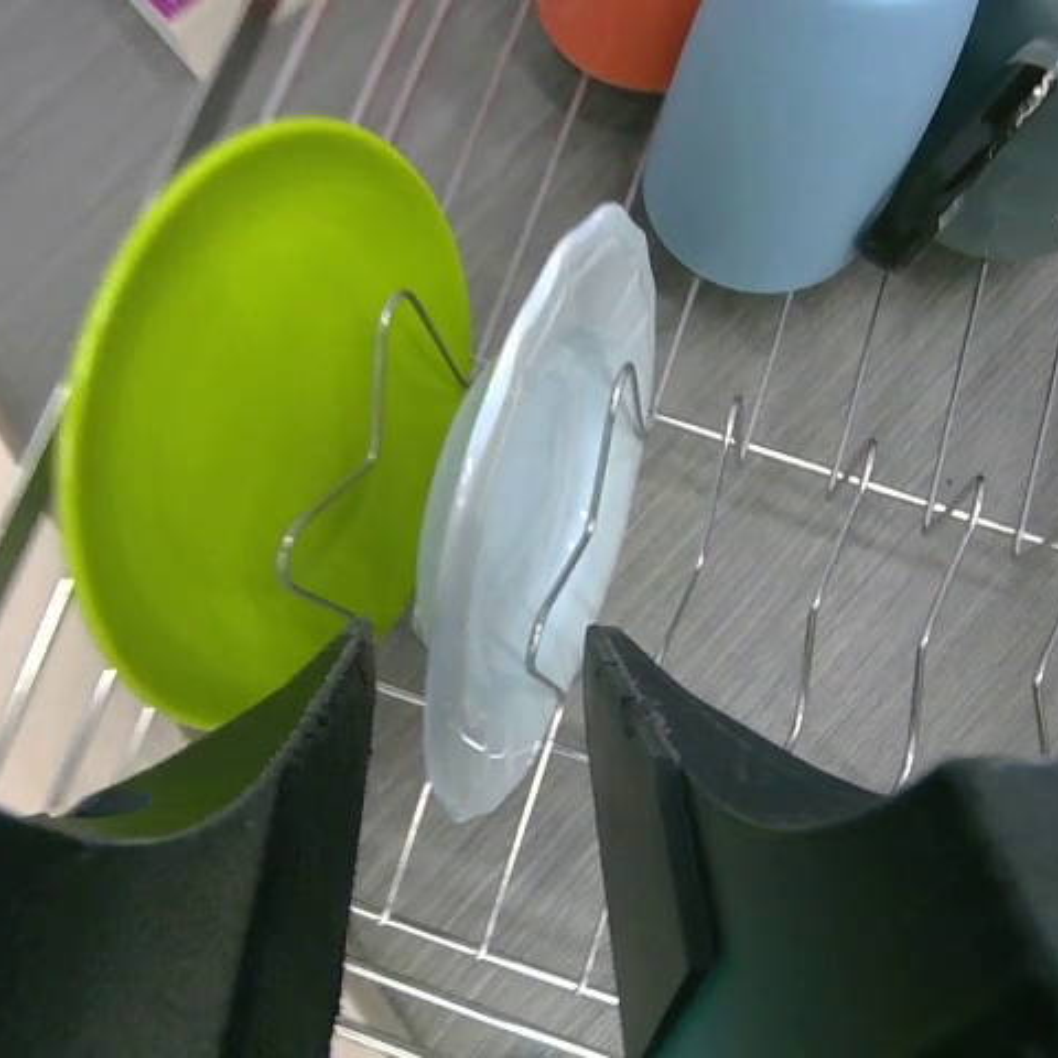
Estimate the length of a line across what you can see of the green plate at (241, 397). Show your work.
Physical size ≈ 13.7 cm
Edges: (179, 722), (335, 120)
Size in the image = sqrt((335 - 179)^2 + (722 - 120)^2) = 622 px
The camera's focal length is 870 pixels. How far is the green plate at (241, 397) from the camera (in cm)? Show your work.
Depth = focal length * physical size / size in the image = 870 * 13.7 / 622 = 19.2 cm
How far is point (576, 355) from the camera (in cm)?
18.2
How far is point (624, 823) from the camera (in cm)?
9.8
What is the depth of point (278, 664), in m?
0.218
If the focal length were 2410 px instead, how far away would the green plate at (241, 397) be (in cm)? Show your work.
Depth = focal length * physical size / size in the image = 2410 * 13.7 / 622 = 53.1 cm
